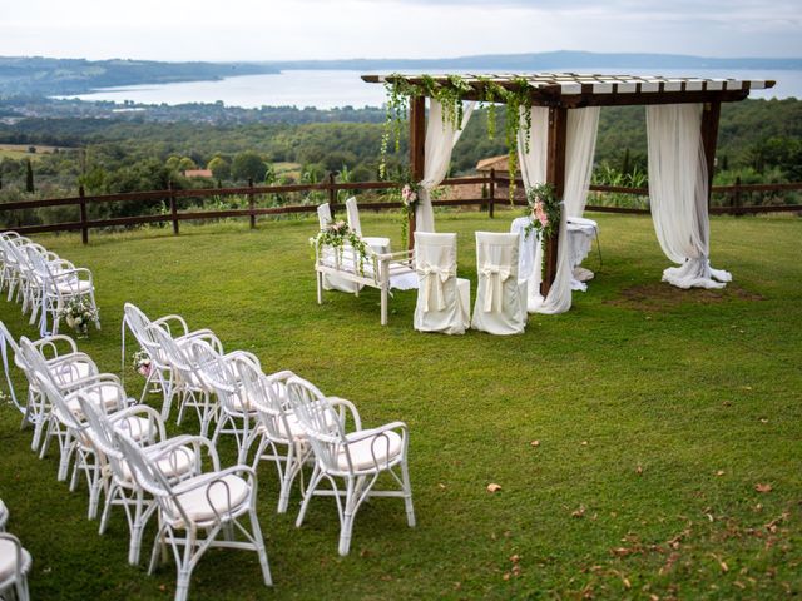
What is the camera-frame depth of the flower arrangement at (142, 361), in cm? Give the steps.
Edges: (139, 350), (145, 378)
Actual size across the view ≈ 24.0 cm
Apparent size = √((145 - 139)² + (378 - 350)²) = 29 px
Focal length ≈ 870 px
Depth = focal length · actual size / apparent size = 870 · 24.0 / 29 = 720.0 cm
